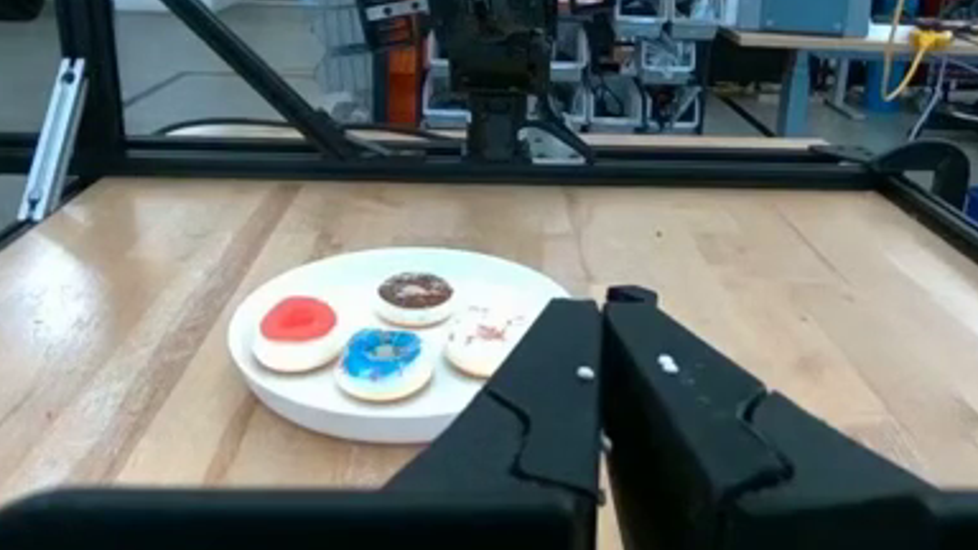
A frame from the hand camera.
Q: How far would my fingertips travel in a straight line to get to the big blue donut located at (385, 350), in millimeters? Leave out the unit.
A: 343
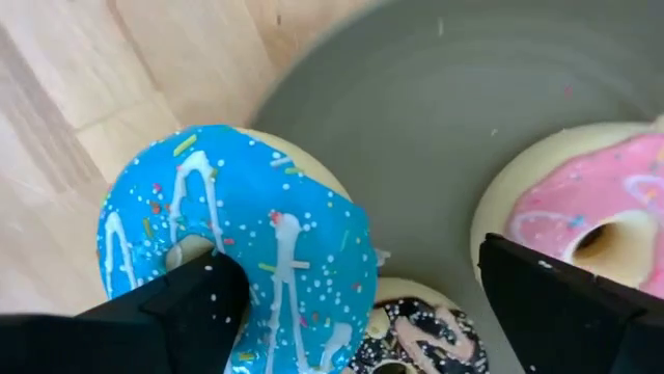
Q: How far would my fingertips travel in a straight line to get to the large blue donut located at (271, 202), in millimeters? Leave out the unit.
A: 44
